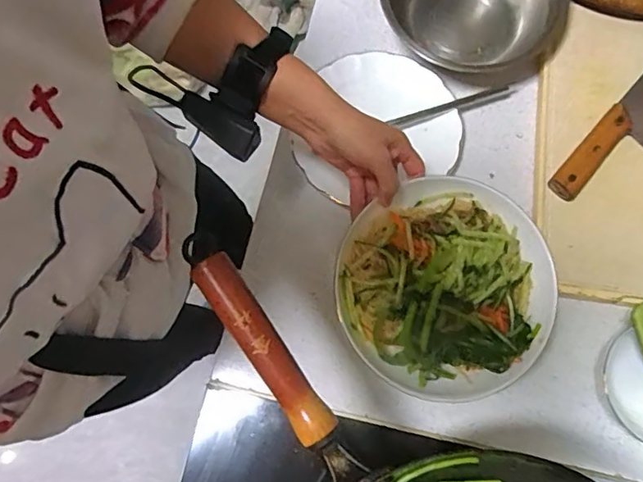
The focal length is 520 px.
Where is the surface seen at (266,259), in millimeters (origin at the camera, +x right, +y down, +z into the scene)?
(-60, 21, 587)

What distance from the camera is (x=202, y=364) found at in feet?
4.32

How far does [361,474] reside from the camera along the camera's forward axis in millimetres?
386

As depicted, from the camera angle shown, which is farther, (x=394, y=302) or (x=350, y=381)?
(x=350, y=381)

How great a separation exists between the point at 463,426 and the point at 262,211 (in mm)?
315

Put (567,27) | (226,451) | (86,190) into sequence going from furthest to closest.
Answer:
(226,451), (567,27), (86,190)

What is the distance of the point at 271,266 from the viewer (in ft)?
1.92

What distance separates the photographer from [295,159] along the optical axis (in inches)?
23.12

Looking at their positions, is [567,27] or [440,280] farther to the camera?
[567,27]

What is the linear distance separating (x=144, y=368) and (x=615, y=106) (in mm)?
709

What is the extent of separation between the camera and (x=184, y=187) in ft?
1.61

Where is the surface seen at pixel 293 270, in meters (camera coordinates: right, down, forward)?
(-0.031, 0.033, 0.583)

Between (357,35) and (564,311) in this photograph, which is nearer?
(564,311)

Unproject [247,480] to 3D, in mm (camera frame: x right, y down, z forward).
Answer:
(-108, 351, 772)

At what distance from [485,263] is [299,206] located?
22.9cm

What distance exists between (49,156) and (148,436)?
3.965ft

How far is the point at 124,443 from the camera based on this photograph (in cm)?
131.9

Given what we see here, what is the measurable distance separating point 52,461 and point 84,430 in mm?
105

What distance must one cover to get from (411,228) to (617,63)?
13.57 inches

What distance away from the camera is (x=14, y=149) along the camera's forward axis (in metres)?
0.26

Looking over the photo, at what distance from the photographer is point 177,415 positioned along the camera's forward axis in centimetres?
131.7

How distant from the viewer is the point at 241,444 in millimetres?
793

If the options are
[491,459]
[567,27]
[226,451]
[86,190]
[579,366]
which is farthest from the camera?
[226,451]
